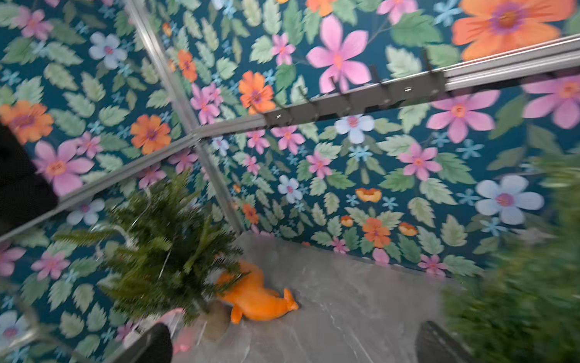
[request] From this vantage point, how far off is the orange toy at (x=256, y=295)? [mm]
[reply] Maybe 621 mm.
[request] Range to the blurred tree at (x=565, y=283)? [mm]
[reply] The blurred tree at (x=565, y=283) sits about 136 mm away.
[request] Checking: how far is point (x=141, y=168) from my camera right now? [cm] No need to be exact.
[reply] It's 79 cm away.
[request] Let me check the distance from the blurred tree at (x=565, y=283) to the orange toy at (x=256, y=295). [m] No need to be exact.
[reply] About 0.57 m, straight-line.
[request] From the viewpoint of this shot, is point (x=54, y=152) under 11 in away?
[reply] No
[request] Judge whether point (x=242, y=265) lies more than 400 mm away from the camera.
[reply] Yes
